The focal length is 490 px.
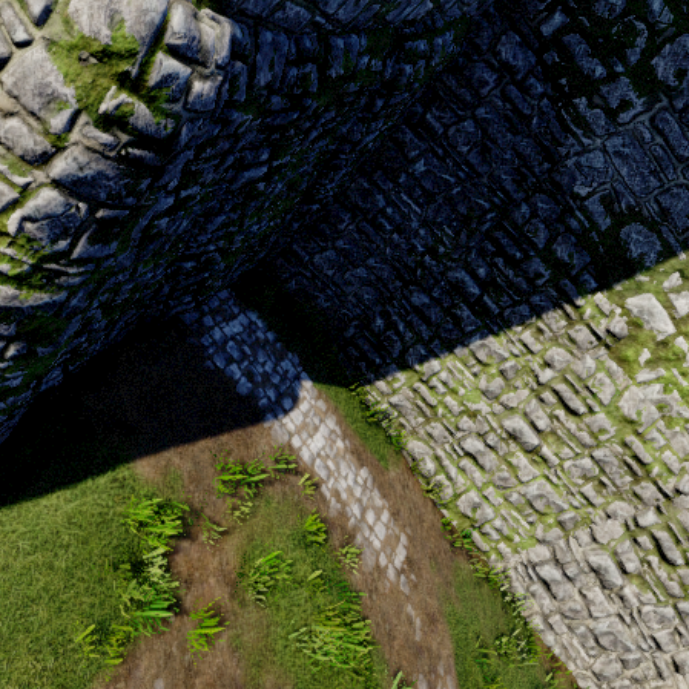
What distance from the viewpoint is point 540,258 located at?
34.5 feet

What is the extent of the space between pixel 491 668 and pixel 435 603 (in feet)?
5.56

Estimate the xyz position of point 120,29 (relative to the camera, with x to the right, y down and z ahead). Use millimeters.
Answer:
(-1273, -1786, 2498)

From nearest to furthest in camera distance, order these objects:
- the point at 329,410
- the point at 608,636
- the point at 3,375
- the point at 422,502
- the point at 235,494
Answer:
the point at 3,375, the point at 235,494, the point at 329,410, the point at 422,502, the point at 608,636

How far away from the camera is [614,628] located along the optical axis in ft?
43.2

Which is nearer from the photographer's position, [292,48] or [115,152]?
[115,152]

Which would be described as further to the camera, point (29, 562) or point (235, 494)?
point (235, 494)

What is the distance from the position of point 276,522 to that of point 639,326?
8339 millimetres

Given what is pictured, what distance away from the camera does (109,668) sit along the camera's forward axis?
561 centimetres

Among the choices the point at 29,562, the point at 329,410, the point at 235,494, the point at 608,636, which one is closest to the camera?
the point at 29,562

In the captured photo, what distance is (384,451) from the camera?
11.6 m

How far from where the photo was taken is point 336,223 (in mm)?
10454

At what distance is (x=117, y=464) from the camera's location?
6465 mm

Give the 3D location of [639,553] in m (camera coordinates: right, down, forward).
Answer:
(6.55, 4.58, 12.34)

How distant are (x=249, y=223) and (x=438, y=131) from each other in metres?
4.83

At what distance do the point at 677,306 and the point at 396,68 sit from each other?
7.63m

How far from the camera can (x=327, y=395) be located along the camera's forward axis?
35.6ft

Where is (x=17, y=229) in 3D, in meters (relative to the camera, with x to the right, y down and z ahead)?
(-2.15, -0.76, 2.98)

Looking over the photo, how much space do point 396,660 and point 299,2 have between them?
9.77m

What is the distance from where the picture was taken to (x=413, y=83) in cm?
755

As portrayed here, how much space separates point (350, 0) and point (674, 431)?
36.7 ft

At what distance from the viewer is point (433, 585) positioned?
1076 centimetres

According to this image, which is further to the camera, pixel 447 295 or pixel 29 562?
pixel 447 295
